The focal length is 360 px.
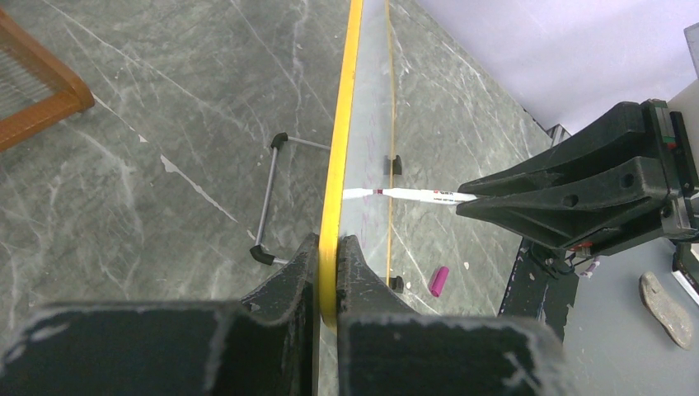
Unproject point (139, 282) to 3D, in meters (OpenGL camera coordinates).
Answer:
(-0.178, -0.070, -0.300)

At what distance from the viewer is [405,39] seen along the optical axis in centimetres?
63.7

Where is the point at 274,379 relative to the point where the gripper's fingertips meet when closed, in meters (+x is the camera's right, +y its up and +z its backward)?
(-0.005, -0.010, 0.095)

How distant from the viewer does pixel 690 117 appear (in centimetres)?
18.5

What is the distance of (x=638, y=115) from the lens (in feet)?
0.650

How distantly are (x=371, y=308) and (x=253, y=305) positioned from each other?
0.084ft

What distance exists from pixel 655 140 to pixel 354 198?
0.549 feet

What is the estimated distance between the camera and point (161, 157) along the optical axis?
0.350 m

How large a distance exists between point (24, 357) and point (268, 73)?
465 mm

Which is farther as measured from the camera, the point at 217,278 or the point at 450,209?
the point at 450,209

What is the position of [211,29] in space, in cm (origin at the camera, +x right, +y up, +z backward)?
(-17.1, 21.4, -44.1)

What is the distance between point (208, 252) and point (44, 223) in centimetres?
13.0

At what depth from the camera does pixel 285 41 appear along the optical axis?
49.3cm

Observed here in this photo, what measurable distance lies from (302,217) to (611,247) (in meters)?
0.278

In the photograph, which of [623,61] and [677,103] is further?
[623,61]

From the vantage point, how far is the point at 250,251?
0.350 meters

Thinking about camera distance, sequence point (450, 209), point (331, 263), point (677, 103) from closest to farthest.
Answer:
1. point (331, 263)
2. point (677, 103)
3. point (450, 209)

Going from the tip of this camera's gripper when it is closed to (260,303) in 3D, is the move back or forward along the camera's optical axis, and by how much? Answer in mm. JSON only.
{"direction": "back", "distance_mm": 70}

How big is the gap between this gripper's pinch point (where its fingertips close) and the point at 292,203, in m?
0.254

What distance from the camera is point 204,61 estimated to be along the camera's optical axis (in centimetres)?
41.7

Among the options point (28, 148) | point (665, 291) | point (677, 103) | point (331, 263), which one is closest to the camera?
point (331, 263)

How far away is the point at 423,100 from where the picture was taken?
1.932 ft

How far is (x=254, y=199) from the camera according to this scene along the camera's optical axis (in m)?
0.378

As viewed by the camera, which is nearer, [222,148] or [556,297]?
[222,148]

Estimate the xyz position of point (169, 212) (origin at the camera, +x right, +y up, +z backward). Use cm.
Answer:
(-16.9, -1.1, -33.3)

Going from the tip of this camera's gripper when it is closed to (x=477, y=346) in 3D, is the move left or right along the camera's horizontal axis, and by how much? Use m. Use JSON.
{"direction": "right", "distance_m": 0.018}

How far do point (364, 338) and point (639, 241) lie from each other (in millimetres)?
251
